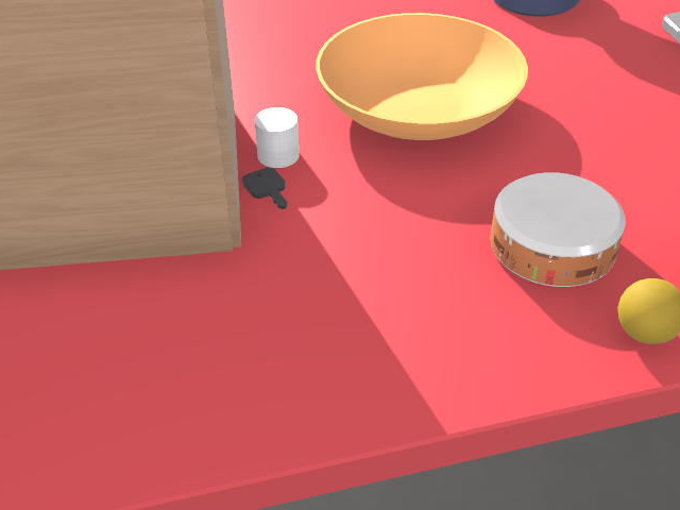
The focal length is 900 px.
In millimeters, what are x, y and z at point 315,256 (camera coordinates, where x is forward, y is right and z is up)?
(613, -17, -1)

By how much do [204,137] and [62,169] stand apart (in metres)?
0.091

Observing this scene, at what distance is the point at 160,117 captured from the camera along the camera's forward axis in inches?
21.24

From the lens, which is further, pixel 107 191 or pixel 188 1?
pixel 107 191

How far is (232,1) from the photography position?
0.886 m

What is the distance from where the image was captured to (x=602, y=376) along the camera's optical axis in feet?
1.754

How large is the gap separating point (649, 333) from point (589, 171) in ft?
0.606

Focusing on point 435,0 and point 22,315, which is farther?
point 435,0

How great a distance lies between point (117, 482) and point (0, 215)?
0.200 m

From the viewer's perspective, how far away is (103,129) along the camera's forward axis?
54.0 cm

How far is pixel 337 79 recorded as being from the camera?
0.739 meters

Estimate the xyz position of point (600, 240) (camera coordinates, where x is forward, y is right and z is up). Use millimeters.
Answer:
(571, 165, 9)

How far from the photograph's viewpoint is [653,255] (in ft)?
2.007

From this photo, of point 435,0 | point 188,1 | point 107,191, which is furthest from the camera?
point 435,0

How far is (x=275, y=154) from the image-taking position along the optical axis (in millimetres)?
678

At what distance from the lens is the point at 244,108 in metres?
0.747

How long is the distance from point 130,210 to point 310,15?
36.0cm
